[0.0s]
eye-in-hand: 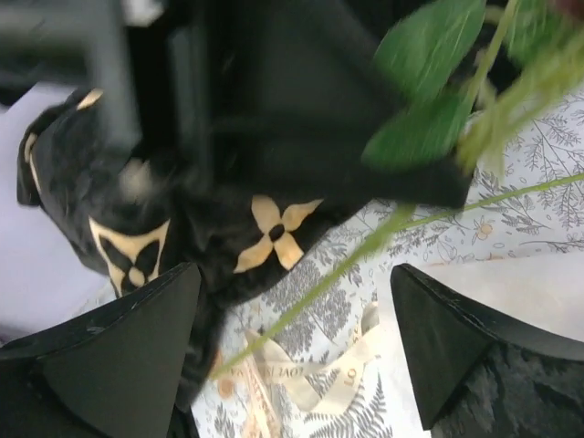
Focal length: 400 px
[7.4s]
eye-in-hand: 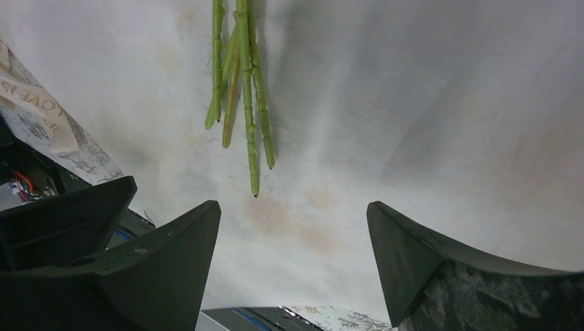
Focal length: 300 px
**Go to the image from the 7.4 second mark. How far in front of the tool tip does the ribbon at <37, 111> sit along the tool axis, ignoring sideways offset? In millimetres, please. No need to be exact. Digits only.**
124

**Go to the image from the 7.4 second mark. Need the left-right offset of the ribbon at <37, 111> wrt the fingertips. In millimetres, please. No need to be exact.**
left by 227

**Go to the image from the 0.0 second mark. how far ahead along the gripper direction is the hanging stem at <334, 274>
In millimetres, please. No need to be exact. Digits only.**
173

